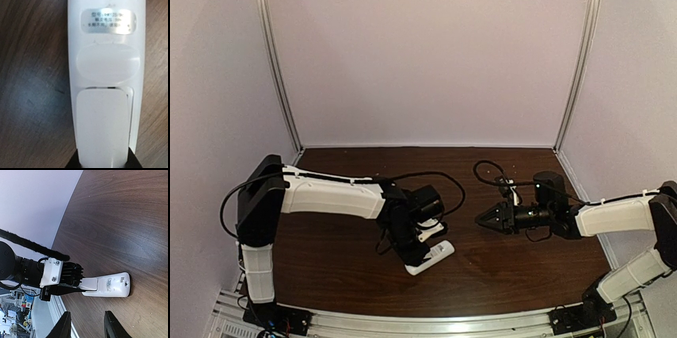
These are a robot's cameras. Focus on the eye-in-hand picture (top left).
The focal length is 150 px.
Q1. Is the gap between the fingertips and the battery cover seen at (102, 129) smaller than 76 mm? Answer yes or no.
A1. Yes

